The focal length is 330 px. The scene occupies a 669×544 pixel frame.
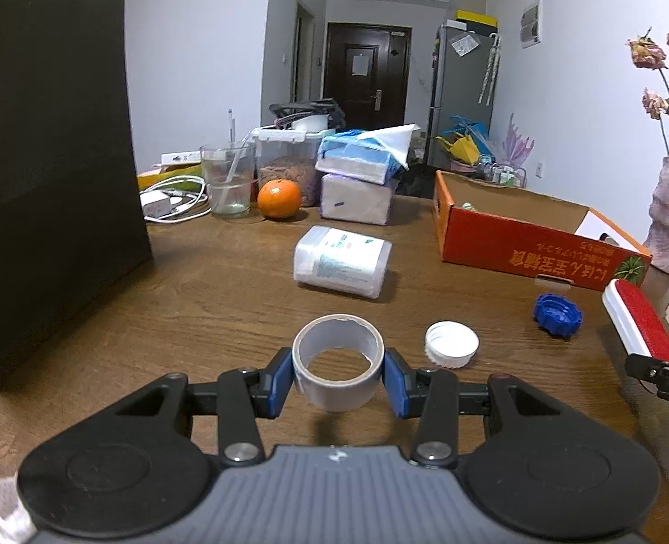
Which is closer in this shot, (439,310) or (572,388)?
(572,388)

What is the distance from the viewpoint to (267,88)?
2.491m

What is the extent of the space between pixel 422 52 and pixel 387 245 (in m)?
4.674

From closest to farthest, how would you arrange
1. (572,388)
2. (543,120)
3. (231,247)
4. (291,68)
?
(572,388), (231,247), (543,120), (291,68)

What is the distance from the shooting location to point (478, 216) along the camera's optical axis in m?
0.348

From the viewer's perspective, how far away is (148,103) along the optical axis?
8.089 feet

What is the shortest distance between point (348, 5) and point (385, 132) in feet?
15.229

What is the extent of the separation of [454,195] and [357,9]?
4.604 metres

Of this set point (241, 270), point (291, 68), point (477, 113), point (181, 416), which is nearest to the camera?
point (181, 416)

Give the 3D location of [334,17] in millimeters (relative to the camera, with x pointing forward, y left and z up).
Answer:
(3624, 9, 3577)

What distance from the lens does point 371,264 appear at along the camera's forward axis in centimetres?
29.1

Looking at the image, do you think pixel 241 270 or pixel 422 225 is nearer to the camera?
pixel 241 270

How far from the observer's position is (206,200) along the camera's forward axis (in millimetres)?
535

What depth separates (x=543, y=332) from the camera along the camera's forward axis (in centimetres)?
27.3

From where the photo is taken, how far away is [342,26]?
12.118ft

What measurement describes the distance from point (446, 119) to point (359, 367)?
9.823 ft

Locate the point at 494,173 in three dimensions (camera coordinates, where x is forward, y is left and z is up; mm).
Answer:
(1832, -1001, 619)

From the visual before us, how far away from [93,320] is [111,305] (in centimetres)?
2.7

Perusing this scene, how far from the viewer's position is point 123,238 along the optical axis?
0.304 meters

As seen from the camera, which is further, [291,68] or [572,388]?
[291,68]

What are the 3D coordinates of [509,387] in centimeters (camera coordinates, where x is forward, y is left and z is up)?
(8.6, -5.3, -3.5)

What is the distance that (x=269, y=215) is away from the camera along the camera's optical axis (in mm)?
467

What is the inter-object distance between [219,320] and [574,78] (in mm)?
1886
